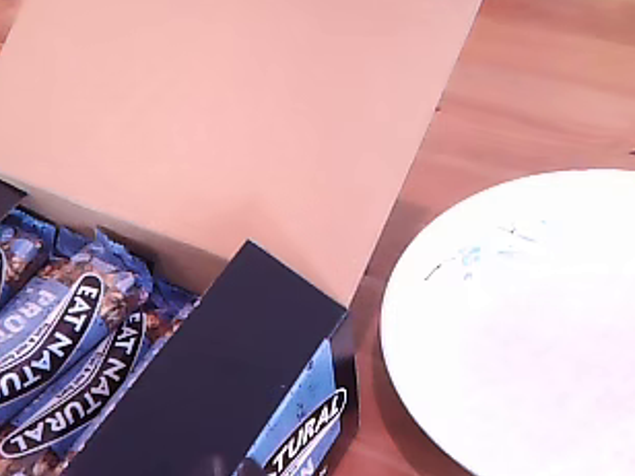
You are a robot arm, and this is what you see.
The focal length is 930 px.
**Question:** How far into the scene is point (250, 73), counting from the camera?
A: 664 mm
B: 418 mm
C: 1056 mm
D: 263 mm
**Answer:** B

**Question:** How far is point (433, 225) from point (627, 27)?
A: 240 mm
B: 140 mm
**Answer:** A

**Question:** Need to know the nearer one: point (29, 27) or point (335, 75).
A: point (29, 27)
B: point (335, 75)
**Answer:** B

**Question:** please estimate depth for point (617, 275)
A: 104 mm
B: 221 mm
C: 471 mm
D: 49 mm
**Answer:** C

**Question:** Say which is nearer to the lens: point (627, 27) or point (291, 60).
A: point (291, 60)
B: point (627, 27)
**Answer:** A

